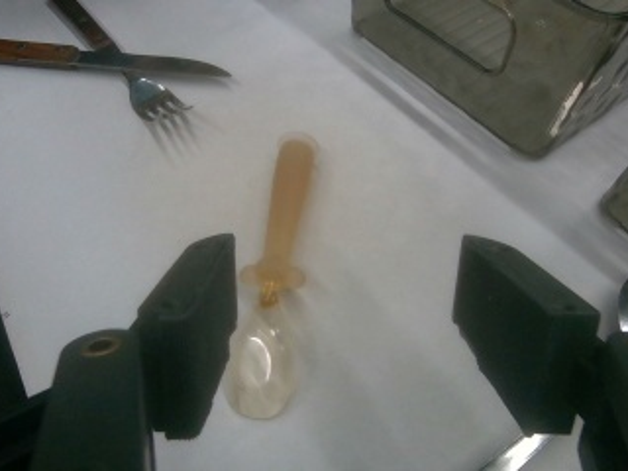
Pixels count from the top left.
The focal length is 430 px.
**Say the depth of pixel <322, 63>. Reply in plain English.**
About 26.3 cm.

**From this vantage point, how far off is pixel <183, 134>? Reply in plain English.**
It's about 23.7 cm away.

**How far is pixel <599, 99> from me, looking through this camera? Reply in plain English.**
Roughly 20.1 cm from the viewpoint.

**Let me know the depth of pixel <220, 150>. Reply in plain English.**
About 22.9 cm from the camera.

